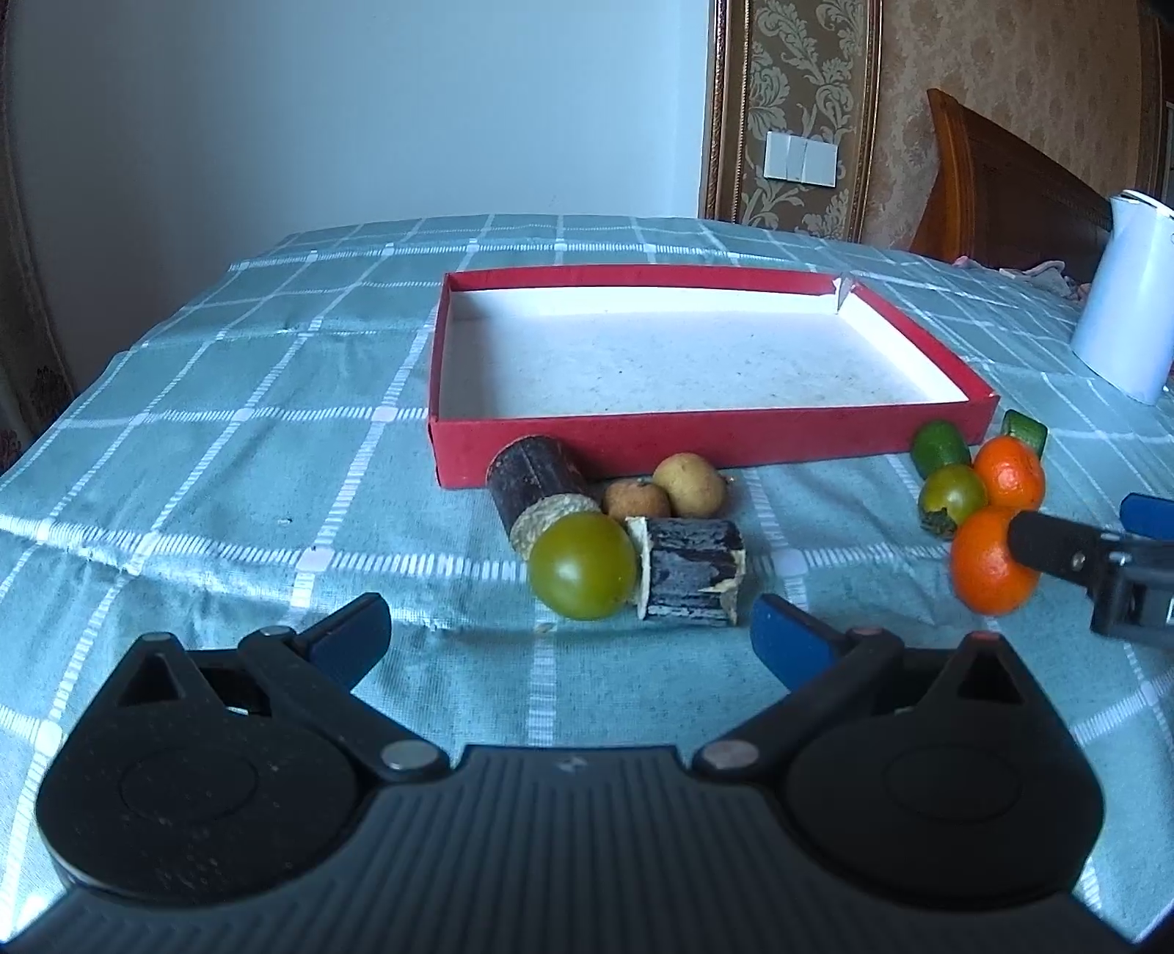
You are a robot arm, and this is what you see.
Would a block dropped immediately to the image-right of the green round fruit at [952, 494] crowd the space between the green round fruit at [952, 494] and the round green tomato at [580, 568]?
Answer: no
Would a hand coming straight in from the right edge of the frame pass the green round fruit at [952, 494]'s horizontal position before reaching the round green tomato at [580, 568]'s?
Answer: yes
